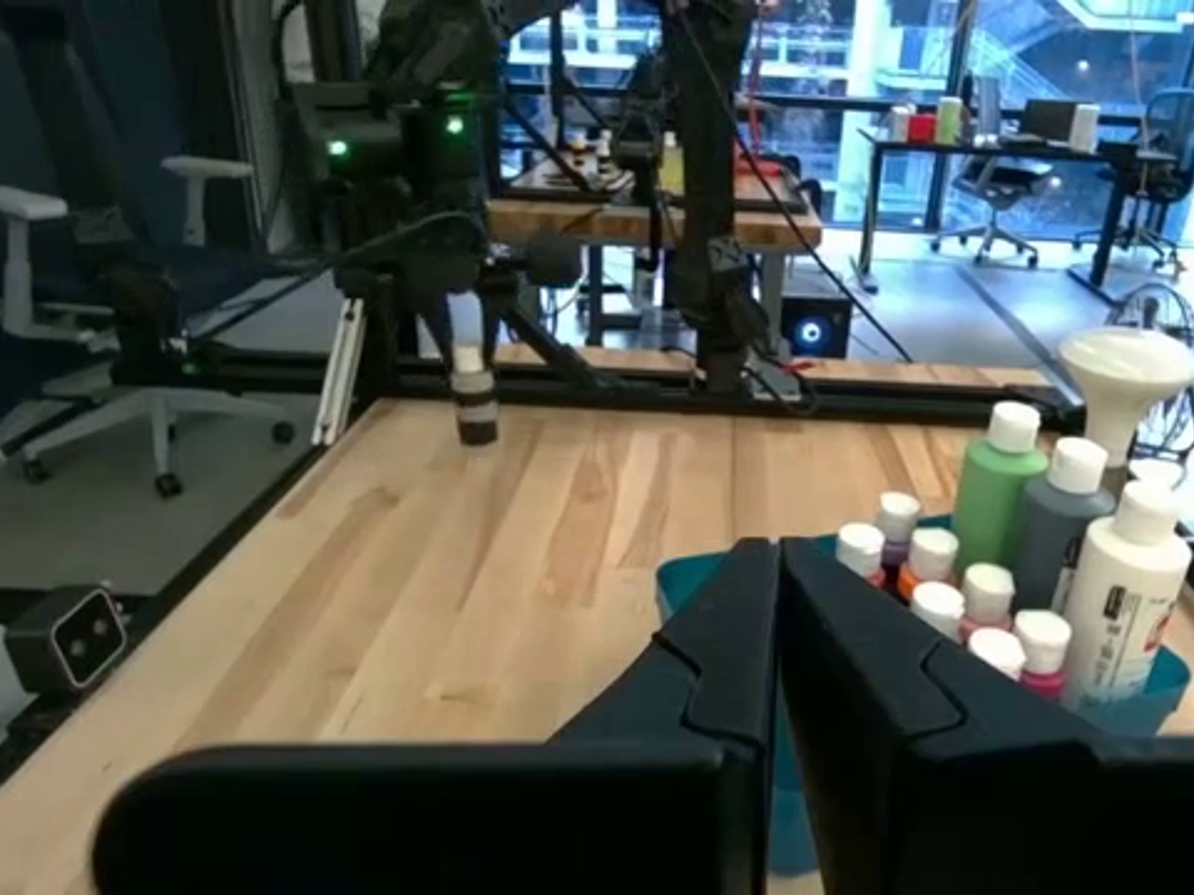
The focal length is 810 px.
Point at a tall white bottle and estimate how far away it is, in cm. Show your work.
Position in the image: (1135, 555)
Edge pixels: (1093, 699), (1156, 487)
Apparent size = sqrt((1156 - 1093)^2 + (699 - 487)^2) = 221 px
Actual size: about 11.2 cm
Distance = focal length * actual size / apparent size = 810 * 11.2 / 221 = 41.0 cm
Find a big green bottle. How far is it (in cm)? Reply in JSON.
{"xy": [1003, 461], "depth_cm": 47.9}
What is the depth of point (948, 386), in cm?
90.6
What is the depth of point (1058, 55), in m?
4.11
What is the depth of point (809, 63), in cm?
409.9
